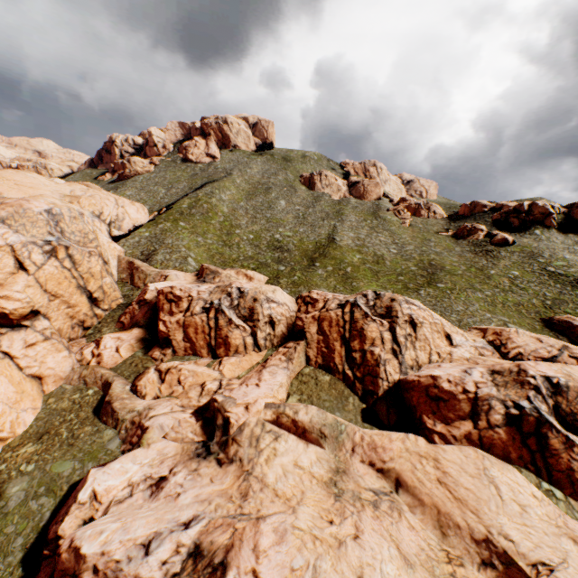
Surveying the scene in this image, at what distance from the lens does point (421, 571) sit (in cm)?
1412

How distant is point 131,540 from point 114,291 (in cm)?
3429

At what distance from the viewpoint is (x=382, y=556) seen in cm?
1343

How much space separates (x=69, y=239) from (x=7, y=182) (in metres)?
18.7

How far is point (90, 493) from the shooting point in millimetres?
18391

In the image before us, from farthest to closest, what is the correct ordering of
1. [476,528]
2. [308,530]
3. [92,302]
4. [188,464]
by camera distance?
[92,302] → [188,464] → [476,528] → [308,530]

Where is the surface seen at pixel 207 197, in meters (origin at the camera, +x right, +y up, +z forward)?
(-19.78, 22.18, 69.94)

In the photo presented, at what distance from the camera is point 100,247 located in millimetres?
40250

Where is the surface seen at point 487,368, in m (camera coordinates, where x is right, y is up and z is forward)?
(17.68, -7.05, 25.78)

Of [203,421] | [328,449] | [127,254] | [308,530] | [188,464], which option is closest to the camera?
[308,530]

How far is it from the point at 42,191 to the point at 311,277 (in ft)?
149

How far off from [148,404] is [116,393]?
349 centimetres

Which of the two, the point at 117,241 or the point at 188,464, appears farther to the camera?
the point at 117,241

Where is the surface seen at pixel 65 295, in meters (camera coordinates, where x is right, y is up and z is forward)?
(-26.10, -0.79, 33.75)

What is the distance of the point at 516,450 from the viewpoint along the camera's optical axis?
68.9ft

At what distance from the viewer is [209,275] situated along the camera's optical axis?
46250mm

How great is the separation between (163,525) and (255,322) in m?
20.9

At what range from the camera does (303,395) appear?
28.2m

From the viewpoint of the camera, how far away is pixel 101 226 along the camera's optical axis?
166 ft

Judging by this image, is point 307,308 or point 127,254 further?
point 127,254

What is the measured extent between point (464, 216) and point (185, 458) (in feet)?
266

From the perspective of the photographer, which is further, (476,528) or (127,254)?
(127,254)

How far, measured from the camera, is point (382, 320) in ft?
103
